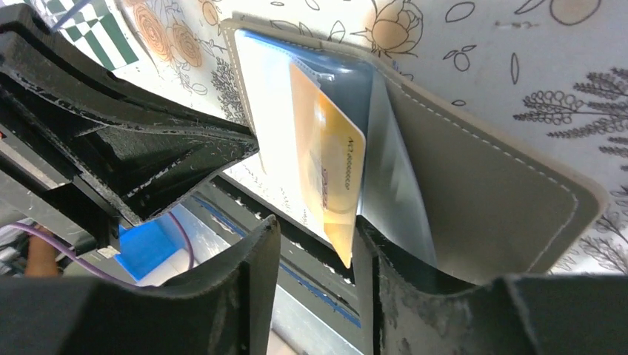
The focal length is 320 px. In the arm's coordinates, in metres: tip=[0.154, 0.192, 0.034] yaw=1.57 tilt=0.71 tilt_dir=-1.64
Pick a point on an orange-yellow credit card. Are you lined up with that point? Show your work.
Orange-yellow credit card: at (330, 138)
Going straight down, the gripper lands at: (355, 182)
Offset right in the picture ≈ -0.002 m
Offset up in the picture ≈ 0.039 m
Picture right, in the arm's axes = (cos(yaw), sin(yaw)) = (cos(1.57), sin(1.57)) = (0.001, 1.000)
Picture up, in the arm's axes = (-sin(yaw), cos(yaw)) = (-1.000, 0.001)
Move = offset right × picture right + offset up × picture up = -0.002 × (0.001, 1.000) + 0.039 × (-1.000, 0.001) = (-0.039, -0.002) m
Target = tip + move = (0.154, 0.192) + (-0.039, -0.002) = (0.115, 0.190) m
Length of the move = √((-0.039)² + (-0.002)²) = 0.039 m
Lined up (within 0.02 m)? 0.039 ≥ 0.02, so no
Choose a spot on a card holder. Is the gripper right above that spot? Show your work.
Card holder: at (513, 205)
Going straight down, the gripper lands at: (355, 182)
Offset right in the picture ≈ 0.065 m
Offset up in the picture ≈ 0.040 m (as if seen from straight overhead; perspective puts the point's pixel below the landing spot)
Picture right, in the arm's axes = (cos(yaw), sin(yaw)) = (cos(1.57), sin(1.57)) = (0.001, 1.000)
Picture up, in the arm's axes = (-sin(yaw), cos(yaw)) = (-1.000, 0.001)
Move = offset right × picture right + offset up × picture up = 0.065 × (0.001, 1.000) + 0.040 × (-1.000, 0.001) = (-0.040, 0.065) m
Target = tip + move = (0.154, 0.192) + (-0.040, 0.065) = (0.114, 0.257) m
Length of the move = √((-0.040)² + 0.065²) = 0.076 m
Lined up (within 0.02 m)? 0.076 ≥ 0.02, so no
